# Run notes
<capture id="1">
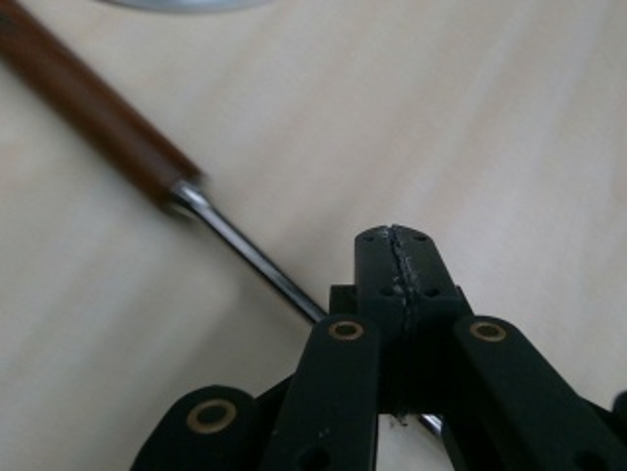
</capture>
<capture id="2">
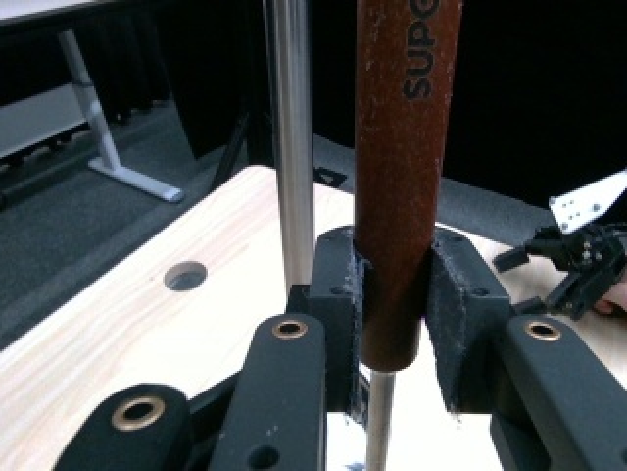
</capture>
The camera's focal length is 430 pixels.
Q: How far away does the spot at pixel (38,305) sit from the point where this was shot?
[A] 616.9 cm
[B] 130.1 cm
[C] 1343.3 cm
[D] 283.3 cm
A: B
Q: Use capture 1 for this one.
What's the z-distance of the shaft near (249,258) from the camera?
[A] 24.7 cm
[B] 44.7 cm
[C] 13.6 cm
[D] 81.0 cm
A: C
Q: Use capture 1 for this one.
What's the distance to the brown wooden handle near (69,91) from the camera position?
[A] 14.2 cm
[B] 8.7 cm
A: A
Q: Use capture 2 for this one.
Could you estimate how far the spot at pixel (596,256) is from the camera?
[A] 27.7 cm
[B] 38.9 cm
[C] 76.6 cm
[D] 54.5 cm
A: B
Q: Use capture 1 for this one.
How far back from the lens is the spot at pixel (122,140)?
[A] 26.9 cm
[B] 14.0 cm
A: B
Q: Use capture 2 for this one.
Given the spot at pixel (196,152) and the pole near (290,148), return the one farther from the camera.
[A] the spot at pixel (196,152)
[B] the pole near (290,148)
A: A
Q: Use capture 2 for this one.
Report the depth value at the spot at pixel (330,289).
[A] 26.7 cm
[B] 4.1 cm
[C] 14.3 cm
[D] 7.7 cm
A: D
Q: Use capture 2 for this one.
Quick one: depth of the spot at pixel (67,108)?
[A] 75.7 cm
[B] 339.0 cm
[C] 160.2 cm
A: C
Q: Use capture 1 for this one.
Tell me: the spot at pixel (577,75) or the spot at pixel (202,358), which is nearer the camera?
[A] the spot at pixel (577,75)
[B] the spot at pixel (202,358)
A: B
